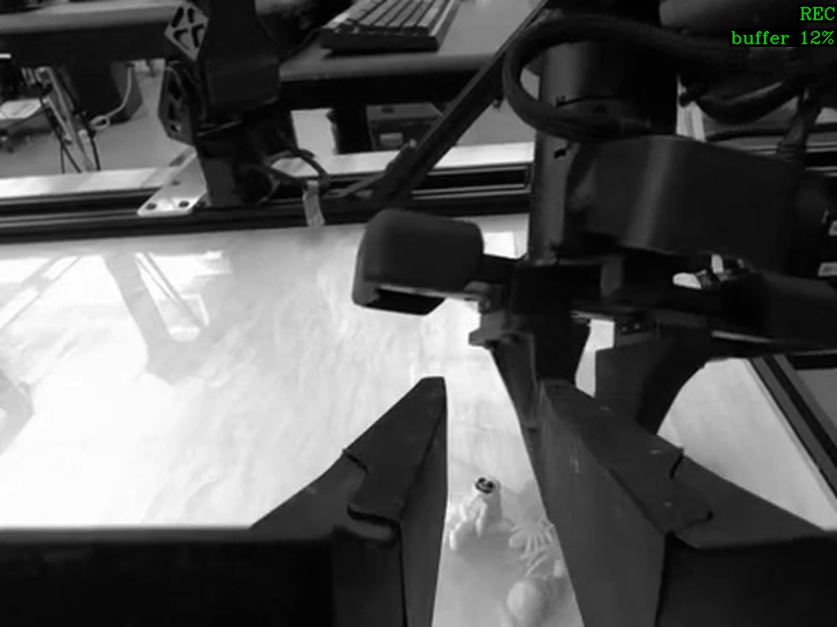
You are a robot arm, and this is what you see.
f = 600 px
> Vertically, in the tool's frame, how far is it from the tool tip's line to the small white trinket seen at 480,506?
11.8 cm down
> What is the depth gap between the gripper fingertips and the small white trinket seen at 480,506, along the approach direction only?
11.8 cm
